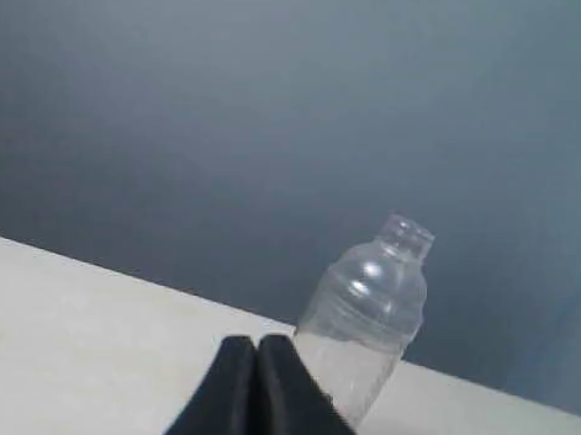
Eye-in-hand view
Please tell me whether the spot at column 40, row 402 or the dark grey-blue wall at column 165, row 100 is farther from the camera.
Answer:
The farther one is the dark grey-blue wall at column 165, row 100.
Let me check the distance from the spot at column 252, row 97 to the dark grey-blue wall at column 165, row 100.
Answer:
About 5.3 in apart.
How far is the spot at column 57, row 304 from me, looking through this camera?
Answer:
Approximately 23.2 in.
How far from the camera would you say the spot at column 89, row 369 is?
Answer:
Somewhere near 20.5 in.
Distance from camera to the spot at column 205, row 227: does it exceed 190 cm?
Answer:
nope
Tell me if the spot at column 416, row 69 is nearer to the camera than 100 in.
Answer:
yep
